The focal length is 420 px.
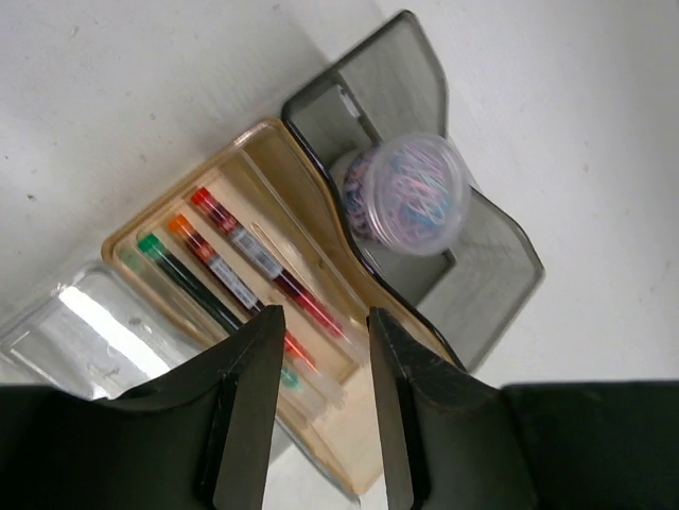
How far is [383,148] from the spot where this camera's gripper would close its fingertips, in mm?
84

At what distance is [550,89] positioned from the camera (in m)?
0.302

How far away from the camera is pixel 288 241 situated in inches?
9.04

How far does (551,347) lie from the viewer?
34.6cm

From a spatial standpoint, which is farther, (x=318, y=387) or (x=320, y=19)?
(x=318, y=387)

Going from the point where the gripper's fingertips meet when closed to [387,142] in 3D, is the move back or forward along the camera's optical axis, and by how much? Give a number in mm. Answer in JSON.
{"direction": "forward", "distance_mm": 43}

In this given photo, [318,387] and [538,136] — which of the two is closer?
[318,387]

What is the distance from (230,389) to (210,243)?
0.144 m

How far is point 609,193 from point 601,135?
0.166 feet

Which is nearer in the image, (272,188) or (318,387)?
(272,188)

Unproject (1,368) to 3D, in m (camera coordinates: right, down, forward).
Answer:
(-0.152, 0.048, 0.183)

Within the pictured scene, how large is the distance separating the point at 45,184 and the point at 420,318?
0.591 feet

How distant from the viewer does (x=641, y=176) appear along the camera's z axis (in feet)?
1.196

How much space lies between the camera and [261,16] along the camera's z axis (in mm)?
208

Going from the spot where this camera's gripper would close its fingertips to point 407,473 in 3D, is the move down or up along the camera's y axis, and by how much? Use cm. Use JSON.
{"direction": "down", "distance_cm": 1.8}

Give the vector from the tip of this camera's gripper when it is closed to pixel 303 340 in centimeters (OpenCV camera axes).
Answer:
(-1.6, 3.0, 9.2)

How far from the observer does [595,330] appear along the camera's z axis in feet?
1.214

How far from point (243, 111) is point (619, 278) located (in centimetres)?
35.5

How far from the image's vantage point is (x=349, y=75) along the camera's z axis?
0.225 metres

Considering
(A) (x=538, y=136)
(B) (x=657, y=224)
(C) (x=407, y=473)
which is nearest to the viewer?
(C) (x=407, y=473)

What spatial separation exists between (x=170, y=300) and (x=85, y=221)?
0.173 ft

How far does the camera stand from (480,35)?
26.8cm

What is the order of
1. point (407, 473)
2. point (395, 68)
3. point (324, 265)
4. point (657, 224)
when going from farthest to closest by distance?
point (657, 224) → point (324, 265) → point (395, 68) → point (407, 473)

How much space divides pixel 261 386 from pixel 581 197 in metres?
0.324

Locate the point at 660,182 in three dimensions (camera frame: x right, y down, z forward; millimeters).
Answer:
(293, -73, 378)

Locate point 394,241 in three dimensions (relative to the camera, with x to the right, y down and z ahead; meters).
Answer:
(0.025, -0.009, 0.197)

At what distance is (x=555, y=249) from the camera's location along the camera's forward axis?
33.0cm
